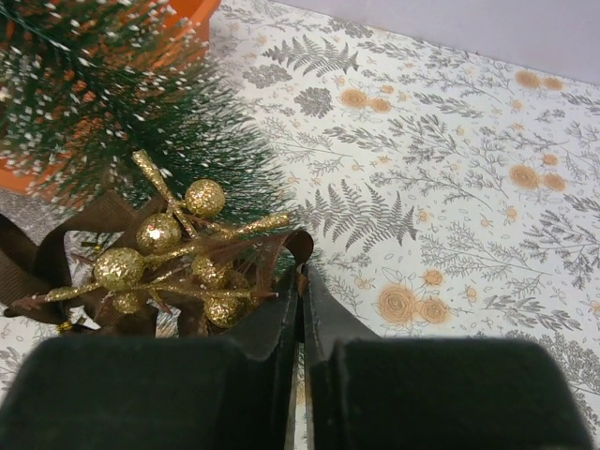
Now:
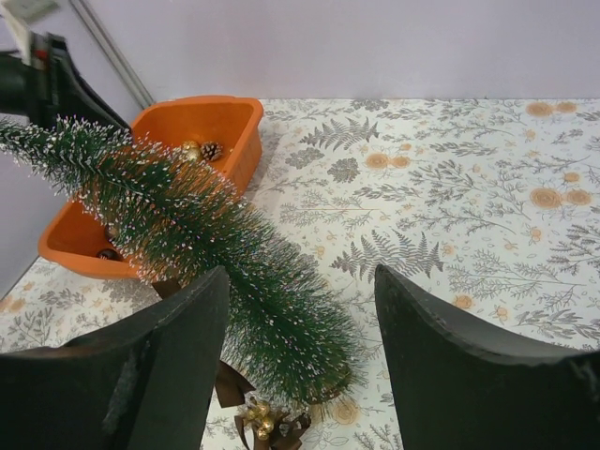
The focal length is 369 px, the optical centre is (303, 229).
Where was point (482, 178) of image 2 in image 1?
[465, 143]
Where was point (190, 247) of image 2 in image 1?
moved
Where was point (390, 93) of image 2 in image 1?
[376, 21]
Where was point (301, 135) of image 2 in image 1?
[265, 46]
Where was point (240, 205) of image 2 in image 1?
moved
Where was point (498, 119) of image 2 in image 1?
[487, 80]
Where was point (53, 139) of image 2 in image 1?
moved
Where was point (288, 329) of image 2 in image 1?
moved
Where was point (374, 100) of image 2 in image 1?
[356, 25]
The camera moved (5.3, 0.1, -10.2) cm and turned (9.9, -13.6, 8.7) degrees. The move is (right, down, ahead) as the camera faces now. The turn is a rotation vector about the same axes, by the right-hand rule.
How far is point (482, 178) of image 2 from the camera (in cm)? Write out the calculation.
In image 1: (465, 143)
Lens distortion: small
Without the rotation = (465, 143) rotated by (-9.9, 13.6, -8.7) degrees = (563, 168)
Shift in x = 563 - 482 = 81 px
Pixels from centre = 563 - 303 = 260 px
Depth = (focal length × move right - pixels from centre × move ahead) / shift = (369 × 5.3 - 260 × (-10.2)) / 81 = (1955.7 - (-2652)) / 81 = 4607.7 / 81 = 56.9 cm
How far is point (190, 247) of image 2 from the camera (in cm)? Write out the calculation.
In image 1: it moved, so can't triangulate
Depth by eye ≈ 25.0 cm
